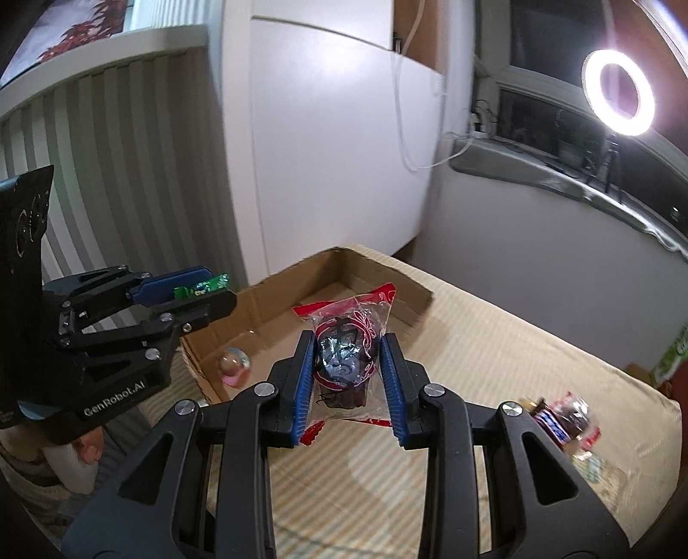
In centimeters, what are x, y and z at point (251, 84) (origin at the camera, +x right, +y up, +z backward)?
(-10.5, 21.0, -22.8)

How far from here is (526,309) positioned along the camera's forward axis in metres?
0.715

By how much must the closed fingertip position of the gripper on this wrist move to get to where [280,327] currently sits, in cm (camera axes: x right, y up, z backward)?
(-8.4, -3.4, -19.7)

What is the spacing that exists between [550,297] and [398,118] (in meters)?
0.684

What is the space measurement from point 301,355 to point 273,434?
0.123ft

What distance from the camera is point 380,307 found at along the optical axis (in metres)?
0.127

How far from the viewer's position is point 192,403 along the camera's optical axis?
0.222ft

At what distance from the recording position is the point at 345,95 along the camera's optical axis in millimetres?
349

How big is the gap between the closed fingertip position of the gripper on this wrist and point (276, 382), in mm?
49

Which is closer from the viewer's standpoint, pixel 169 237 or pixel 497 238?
pixel 169 237

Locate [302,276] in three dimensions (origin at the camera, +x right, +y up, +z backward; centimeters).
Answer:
(-5.8, -0.5, -35.3)

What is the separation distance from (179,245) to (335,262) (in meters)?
0.257

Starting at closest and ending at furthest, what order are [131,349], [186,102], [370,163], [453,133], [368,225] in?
[131,349] < [186,102] < [370,163] < [368,225] < [453,133]

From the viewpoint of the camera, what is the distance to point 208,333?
0.892ft

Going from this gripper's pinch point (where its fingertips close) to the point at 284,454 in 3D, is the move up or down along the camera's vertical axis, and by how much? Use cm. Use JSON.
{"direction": "down", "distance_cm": 13.1}

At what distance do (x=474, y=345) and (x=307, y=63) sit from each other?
0.433 m

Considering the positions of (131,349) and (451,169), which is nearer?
(131,349)

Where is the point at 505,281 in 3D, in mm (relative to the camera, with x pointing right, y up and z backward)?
(509, -30, -736)

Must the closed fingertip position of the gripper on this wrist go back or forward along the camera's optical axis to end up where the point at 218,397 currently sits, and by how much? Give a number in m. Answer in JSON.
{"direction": "forward", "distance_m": 0.098}

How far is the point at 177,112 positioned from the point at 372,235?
1.536 ft

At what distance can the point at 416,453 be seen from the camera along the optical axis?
20.1 cm

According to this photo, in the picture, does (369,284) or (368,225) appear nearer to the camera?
(369,284)

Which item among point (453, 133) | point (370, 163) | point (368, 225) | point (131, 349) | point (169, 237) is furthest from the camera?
point (453, 133)

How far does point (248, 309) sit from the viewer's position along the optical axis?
1.004ft

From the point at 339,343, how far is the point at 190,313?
0.077 meters

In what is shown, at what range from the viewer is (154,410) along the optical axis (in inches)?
8.28

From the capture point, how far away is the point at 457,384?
0.265 m
